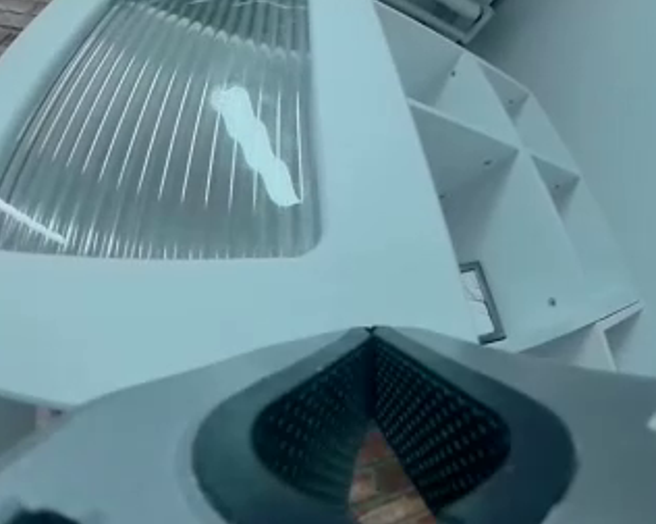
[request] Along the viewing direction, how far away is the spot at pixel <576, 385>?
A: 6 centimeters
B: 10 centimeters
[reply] A
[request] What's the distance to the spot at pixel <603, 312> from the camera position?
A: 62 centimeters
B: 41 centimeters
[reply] B
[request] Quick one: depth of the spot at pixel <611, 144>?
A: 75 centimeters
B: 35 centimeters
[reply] A
